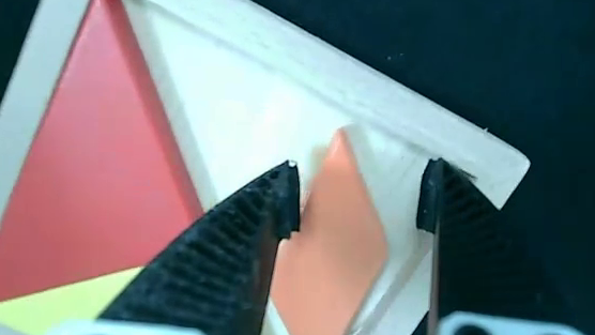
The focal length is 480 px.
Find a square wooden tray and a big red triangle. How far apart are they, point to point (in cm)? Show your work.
Square wooden tray: pixel (269, 40), depth ≈ 12.2 cm
Big red triangle: pixel (90, 148), depth ≈ 12.5 cm
Difference in the image plane ≈ 5.4 cm
Depth difference = 12.5 - 12.2 = 0.3 cm
Total distance = sqrt(difference in the image plane^2 + depth difference^2) = sqrt(5.4^2 + 0.3^2) = 5.4 cm
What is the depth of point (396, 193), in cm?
13.6
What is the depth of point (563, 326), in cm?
7.8
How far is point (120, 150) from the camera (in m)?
0.126
